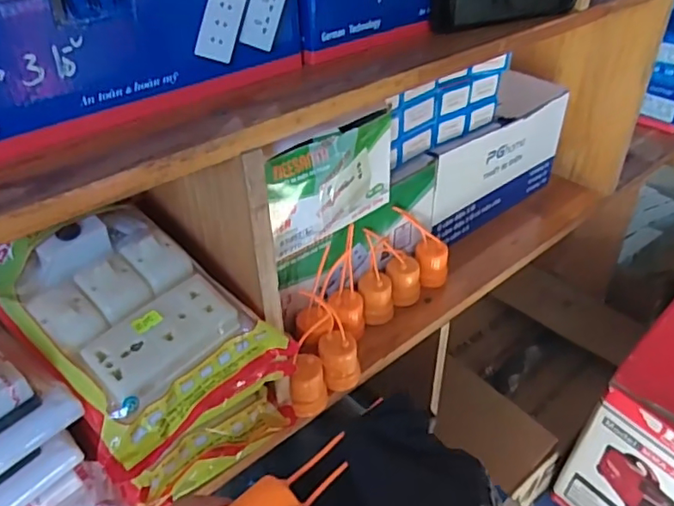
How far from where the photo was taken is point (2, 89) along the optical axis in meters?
0.30

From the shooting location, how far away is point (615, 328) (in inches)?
39.02

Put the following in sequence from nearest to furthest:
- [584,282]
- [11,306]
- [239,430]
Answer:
[11,306] → [239,430] → [584,282]

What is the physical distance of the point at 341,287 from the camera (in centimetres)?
59.6

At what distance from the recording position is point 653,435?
0.64 metres

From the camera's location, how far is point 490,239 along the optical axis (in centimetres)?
76.8

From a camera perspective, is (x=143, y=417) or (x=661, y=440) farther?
(x=661, y=440)

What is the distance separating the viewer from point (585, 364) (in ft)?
3.10

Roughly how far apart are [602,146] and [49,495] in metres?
0.80

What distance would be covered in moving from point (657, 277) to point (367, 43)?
0.87 meters

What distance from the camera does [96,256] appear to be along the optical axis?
0.45 m

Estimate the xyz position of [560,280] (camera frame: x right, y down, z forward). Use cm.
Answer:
(43.1, 5.2, 108.5)

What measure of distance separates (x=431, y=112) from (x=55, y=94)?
1.299 ft

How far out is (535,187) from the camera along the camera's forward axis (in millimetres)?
843

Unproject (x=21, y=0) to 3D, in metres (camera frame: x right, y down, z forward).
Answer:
(-0.163, -0.131, 0.292)

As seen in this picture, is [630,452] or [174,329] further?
[630,452]

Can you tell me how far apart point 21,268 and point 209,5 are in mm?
239

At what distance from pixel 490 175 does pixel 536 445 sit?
391mm

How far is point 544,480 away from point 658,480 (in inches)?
7.19

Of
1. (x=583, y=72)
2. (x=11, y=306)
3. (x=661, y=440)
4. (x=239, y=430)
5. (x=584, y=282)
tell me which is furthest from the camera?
(x=584, y=282)

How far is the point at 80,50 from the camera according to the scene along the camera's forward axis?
32.2 centimetres

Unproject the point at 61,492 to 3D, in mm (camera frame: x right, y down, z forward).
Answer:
(-202, 176, 413)

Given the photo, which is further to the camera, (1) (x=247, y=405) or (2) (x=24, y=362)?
(1) (x=247, y=405)
